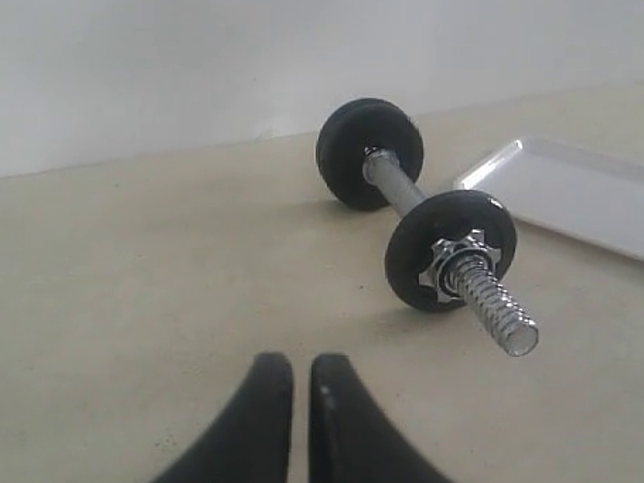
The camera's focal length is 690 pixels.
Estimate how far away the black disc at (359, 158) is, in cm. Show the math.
Physical size ≈ 7.7 cm
Edges: (328, 185), (408, 118)
Size in the image = √((408 − 328)² + (185 − 118)²) = 104 px
Distance from the camera = focal length × physical size ÷ size in the image = 690 × 7.7 ÷ 104 = 51.1 cm
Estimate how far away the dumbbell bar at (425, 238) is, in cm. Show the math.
Physical size ≈ 6.8 cm
Edges: (388, 278), (470, 192)
Size in the image = √((470 − 388)² + (278 − 192)²) = 119 px
Distance from the camera = focal length × physical size ÷ size in the image = 690 × 6.8 ÷ 119 = 39.4 cm
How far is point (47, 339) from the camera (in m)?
0.396
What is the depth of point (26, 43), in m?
0.530
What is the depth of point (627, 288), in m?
0.464
